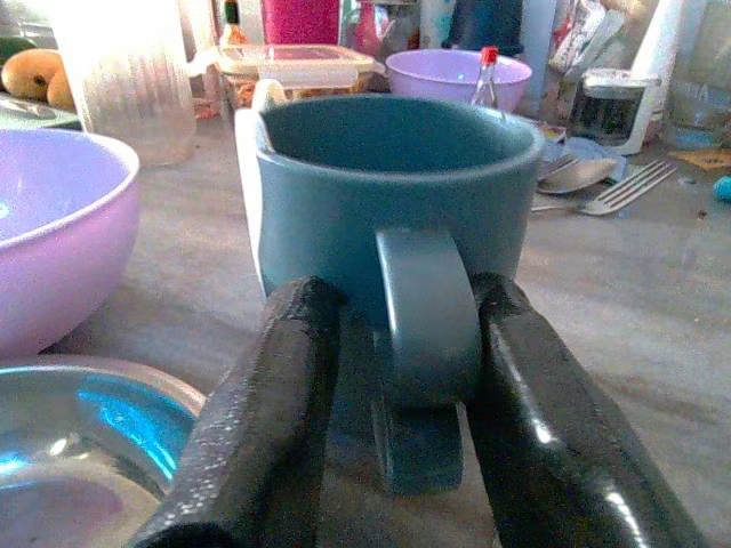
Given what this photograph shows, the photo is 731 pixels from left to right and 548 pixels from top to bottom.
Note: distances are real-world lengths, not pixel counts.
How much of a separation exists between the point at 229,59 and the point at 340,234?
13.96 inches

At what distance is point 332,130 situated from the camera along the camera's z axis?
0.147 metres

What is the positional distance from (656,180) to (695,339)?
0.675 ft

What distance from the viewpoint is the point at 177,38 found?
12.97 inches

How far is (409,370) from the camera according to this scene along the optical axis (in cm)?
6.9

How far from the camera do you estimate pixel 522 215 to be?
10.3 centimetres

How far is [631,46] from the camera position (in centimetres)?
42.8

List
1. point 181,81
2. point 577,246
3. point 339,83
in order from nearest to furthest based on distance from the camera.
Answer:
1. point 577,246
2. point 181,81
3. point 339,83

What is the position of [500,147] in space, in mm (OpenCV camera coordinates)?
(40, -35, 136)

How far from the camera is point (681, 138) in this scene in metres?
0.445

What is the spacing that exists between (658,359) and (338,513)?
0.462 ft

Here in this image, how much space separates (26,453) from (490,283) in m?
0.128

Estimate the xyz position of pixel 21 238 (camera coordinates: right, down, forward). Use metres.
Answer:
(-0.092, -0.008, 0.123)

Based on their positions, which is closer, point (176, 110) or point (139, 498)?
point (139, 498)

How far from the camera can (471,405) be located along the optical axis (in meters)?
0.077

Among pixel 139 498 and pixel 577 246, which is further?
pixel 577 246

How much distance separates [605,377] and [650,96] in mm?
327

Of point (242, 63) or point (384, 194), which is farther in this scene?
point (242, 63)

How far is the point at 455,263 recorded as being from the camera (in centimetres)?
7.8

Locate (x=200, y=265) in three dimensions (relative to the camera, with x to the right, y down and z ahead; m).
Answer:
(-0.084, -0.001, 0.233)

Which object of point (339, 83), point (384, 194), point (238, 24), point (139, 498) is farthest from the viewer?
point (238, 24)

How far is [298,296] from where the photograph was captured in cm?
8.5

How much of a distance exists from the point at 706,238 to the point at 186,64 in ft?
1.232
